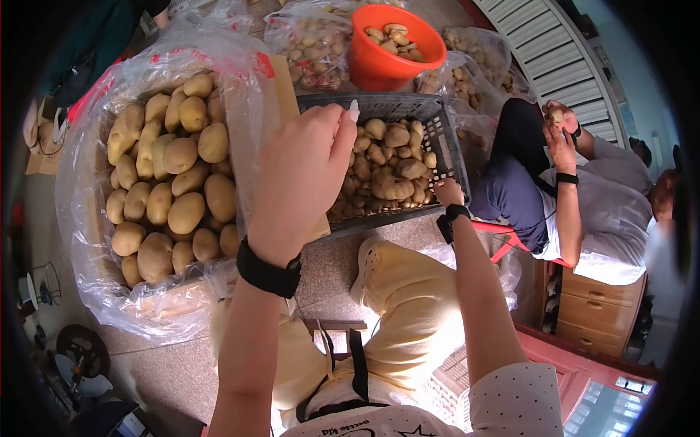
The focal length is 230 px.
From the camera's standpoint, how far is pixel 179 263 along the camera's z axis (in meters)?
0.251

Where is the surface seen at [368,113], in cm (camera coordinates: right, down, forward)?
(5.7, -33.9, 58.8)

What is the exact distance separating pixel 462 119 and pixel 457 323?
823mm

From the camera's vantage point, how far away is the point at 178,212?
244mm

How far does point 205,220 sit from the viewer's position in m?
0.298

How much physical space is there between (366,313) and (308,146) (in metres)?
0.753

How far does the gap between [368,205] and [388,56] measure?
48.3cm

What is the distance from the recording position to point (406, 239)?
32.88 inches

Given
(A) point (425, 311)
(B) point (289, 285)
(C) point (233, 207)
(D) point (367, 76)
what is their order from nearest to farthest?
(B) point (289, 285), (C) point (233, 207), (A) point (425, 311), (D) point (367, 76)

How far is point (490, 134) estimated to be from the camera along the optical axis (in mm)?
804

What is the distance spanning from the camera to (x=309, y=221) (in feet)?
0.551

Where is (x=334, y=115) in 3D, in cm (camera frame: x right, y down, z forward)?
(-1.2, -9.9, 17.5)

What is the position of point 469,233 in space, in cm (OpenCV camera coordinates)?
(21.0, 0.5, 35.1)

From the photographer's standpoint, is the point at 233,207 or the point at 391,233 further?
the point at 391,233

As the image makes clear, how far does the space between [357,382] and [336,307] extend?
40.7 cm

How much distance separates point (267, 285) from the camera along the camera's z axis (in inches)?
6.40

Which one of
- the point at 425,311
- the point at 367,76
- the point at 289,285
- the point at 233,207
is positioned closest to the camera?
the point at 289,285

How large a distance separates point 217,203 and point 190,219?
1.84 inches

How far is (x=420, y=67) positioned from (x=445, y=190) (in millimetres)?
435

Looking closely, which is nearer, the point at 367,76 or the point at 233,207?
the point at 233,207

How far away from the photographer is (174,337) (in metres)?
0.271

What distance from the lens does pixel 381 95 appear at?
0.496 metres
